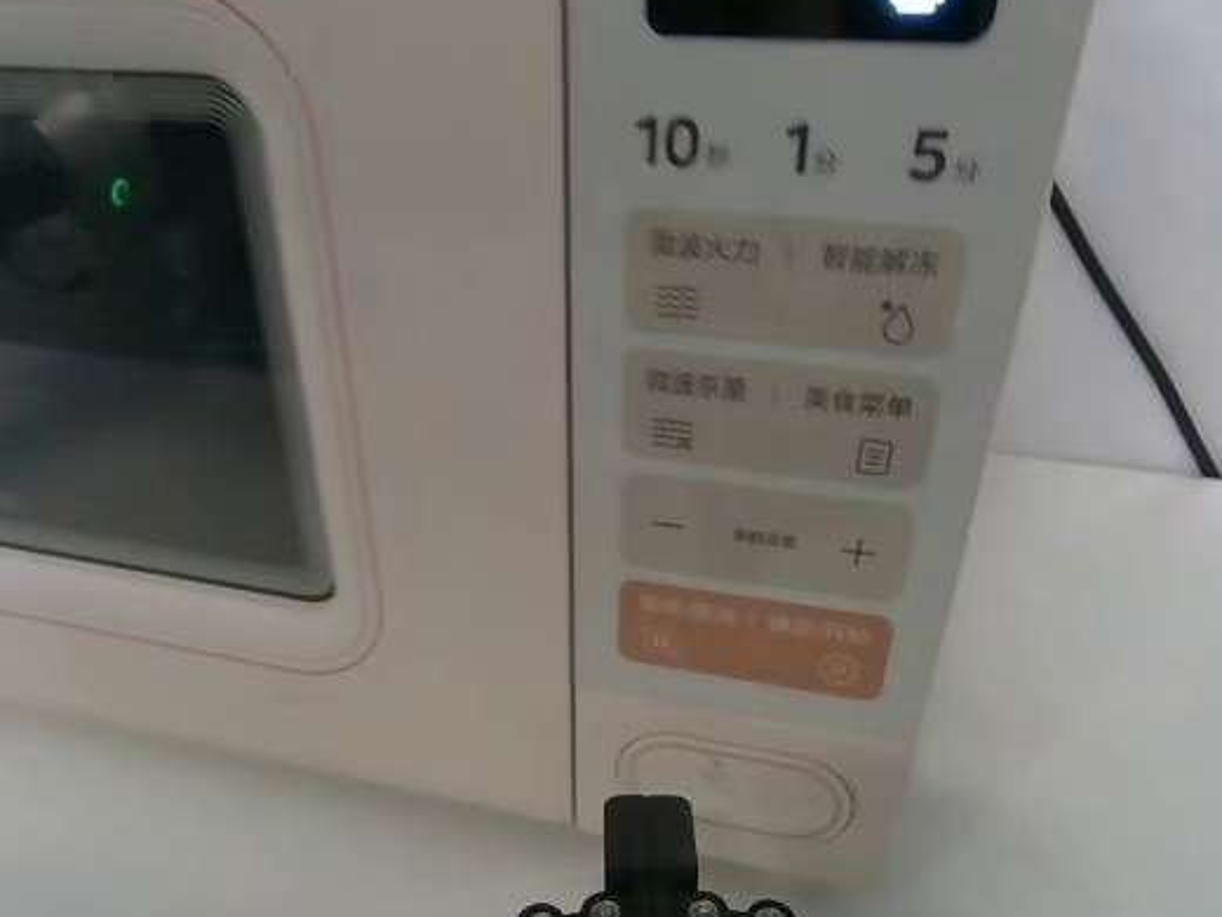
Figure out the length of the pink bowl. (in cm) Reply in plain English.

I can't tell, because I don't see any pink bowl.

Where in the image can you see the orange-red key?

(757, 633)

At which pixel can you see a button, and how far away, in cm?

(736, 786), 23.1 cm

